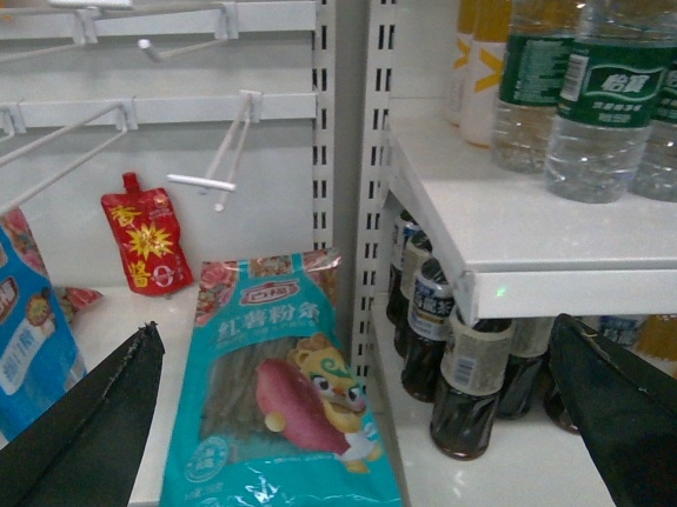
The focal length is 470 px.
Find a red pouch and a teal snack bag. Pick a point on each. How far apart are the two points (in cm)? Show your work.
Red pouch: at (144, 241), depth ≈ 64.3 cm
Teal snack bag: at (277, 405), depth ≈ 44.1 cm
Offset across the image ≈ 24.8 cm
Depth offset = 64.3 - 44.1 = 20.2 cm
Distance = sqrt(offset across the image^2 + depth offset^2) = sqrt(24.8^2 + 20.2^2) = 32.0 cm
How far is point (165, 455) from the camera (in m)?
0.445
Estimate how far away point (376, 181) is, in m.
0.646
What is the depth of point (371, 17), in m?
0.541
